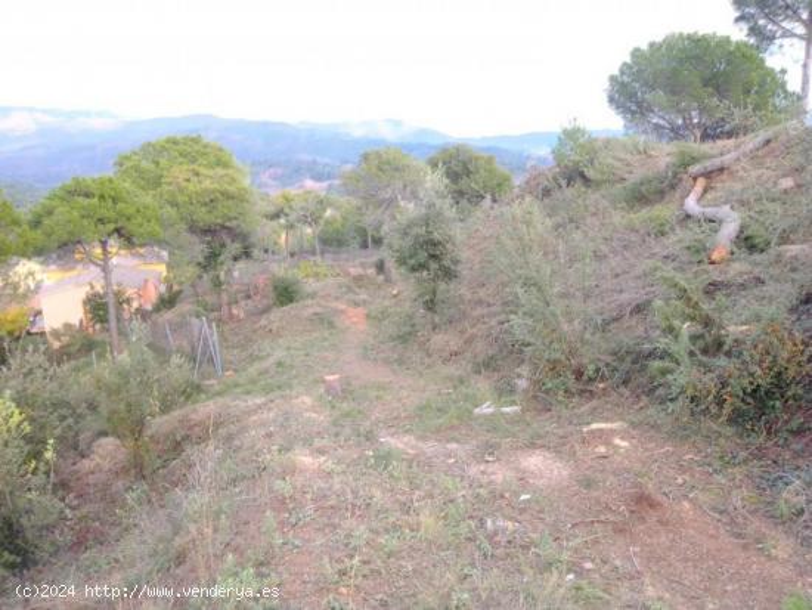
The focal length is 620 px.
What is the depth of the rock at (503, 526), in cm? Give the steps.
Edge pixels: (483, 524), (518, 528)
Actual size: about 20.7 cm
Apparent size = sqrt((518 - 483)^2 + (528 - 524)^2) = 35 px
Depth = focal length * actual size / apparent size = 620 * 20.7 / 35 = 366.7 cm
